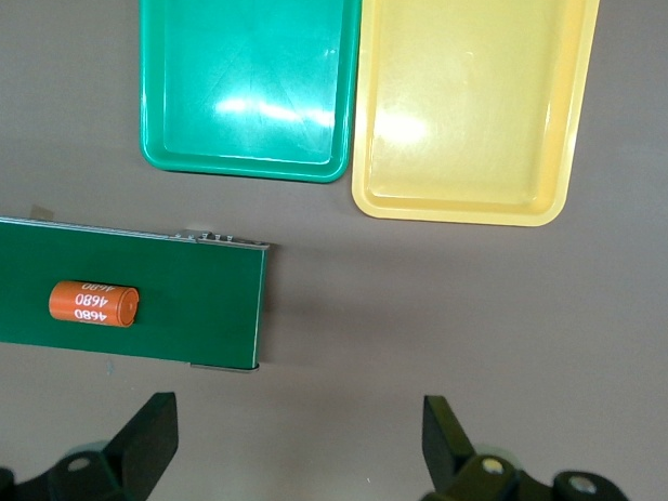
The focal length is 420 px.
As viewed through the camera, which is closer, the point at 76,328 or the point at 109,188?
the point at 76,328

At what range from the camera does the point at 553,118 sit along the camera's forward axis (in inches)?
20.23

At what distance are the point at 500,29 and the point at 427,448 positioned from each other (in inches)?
20.37

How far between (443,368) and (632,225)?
31.1 centimetres

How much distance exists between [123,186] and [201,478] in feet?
1.435

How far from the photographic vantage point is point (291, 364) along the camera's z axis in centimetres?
58.1

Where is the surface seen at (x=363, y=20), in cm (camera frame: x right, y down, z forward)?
(3.3, -26.4, 47.9)

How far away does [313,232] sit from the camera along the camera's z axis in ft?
1.791

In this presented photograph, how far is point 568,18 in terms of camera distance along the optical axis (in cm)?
49.1

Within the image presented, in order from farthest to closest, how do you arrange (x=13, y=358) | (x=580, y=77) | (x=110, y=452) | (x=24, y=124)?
(x=13, y=358) → (x=24, y=124) → (x=580, y=77) → (x=110, y=452)

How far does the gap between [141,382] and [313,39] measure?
51.3 centimetres

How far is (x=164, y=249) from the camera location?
48.1 centimetres

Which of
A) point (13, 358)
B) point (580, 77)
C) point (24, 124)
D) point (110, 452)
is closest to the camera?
point (110, 452)

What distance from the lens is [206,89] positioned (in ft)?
1.684

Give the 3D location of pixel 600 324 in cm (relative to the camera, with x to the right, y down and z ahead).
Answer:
(36.4, 10.1, 57.0)

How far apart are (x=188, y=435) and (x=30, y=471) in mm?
248

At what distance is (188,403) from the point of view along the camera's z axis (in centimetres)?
59.3

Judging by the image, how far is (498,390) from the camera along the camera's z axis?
588 millimetres

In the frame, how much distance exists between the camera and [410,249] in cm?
55.0

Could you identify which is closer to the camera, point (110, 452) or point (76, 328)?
point (110, 452)

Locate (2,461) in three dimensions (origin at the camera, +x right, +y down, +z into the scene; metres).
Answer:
(-0.490, 0.313, 0.611)

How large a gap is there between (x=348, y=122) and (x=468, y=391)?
1.316 feet

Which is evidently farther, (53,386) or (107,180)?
(53,386)
